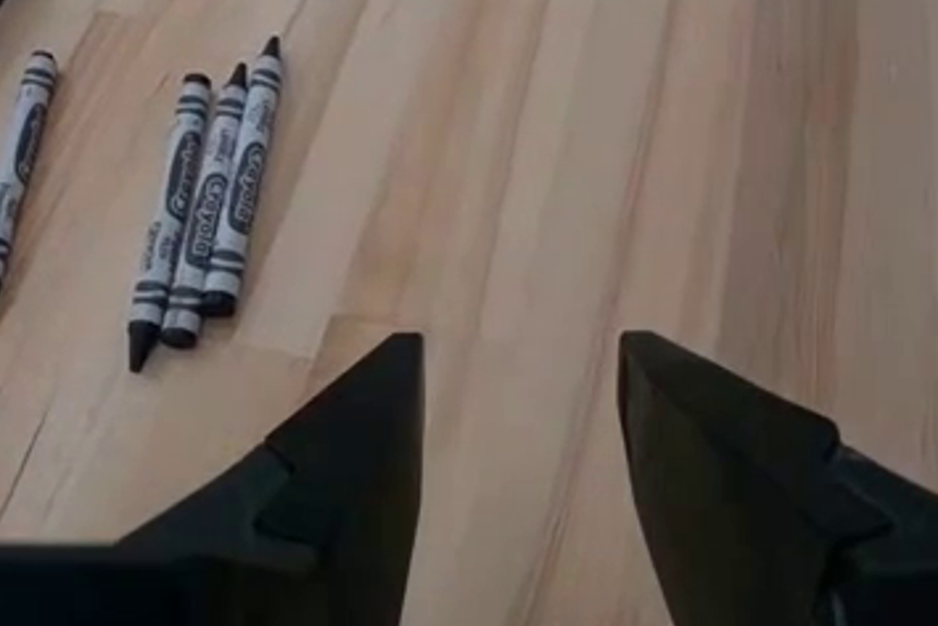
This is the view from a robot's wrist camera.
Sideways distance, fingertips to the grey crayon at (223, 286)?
My estimate is 6.9 cm left.
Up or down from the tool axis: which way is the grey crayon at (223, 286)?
It's down in the gripper's frame.
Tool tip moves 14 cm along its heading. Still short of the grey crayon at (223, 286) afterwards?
no
